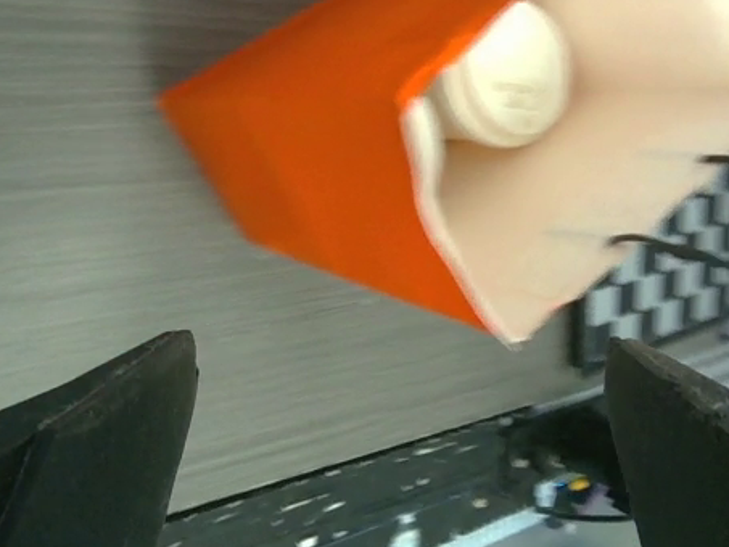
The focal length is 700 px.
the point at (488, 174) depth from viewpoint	41.1 cm
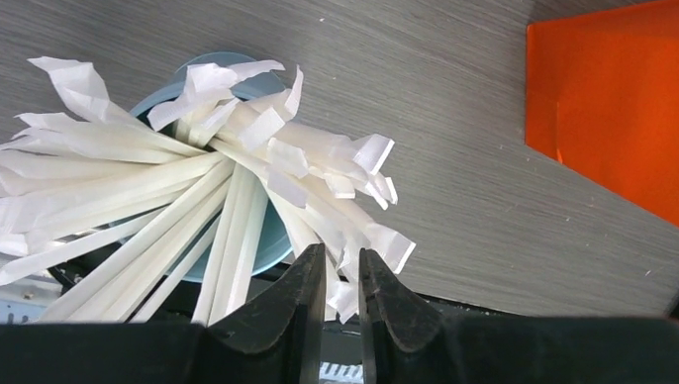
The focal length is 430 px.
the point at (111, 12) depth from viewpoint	31.1 cm
